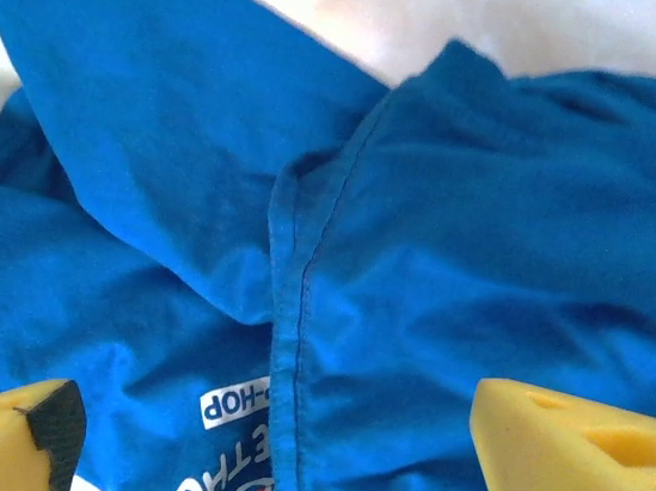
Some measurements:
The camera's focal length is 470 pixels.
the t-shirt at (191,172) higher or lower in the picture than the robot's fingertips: Higher.
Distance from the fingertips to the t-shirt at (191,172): 12.9 centimeters.
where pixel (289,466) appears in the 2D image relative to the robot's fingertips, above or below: Below.
